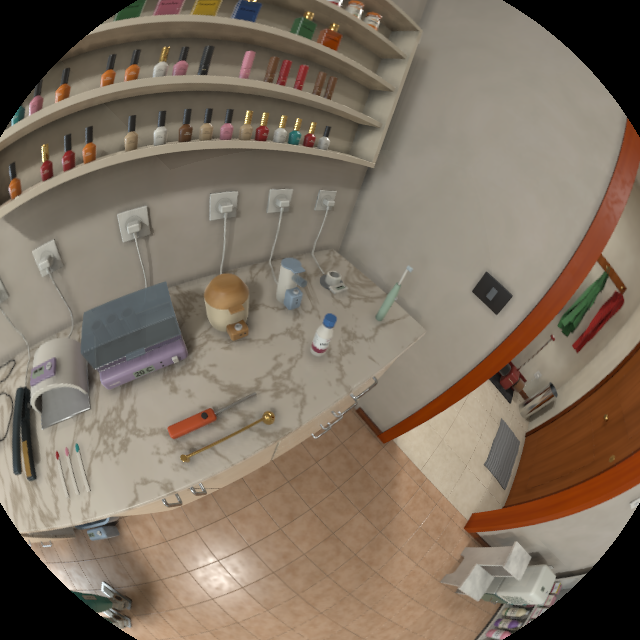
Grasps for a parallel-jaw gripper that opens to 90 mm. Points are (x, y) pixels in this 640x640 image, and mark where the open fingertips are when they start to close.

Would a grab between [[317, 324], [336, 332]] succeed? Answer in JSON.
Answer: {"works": true}

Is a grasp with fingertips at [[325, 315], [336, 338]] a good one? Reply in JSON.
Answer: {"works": true}

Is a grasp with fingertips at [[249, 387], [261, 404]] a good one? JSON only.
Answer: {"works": false, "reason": "off_balance"}

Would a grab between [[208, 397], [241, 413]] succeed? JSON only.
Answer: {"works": false, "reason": "off_balance"}

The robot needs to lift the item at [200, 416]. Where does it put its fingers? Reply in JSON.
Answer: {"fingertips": [[209, 405], [218, 425]]}

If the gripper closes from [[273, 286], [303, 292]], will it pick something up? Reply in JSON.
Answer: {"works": false, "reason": "misses"}

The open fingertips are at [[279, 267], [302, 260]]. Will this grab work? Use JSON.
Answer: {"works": false, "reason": "slips"}

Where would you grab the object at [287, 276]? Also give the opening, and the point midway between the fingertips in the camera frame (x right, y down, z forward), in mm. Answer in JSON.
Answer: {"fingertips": [[277, 272], [305, 277]], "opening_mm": 79, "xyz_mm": [-79, -125, 604]}

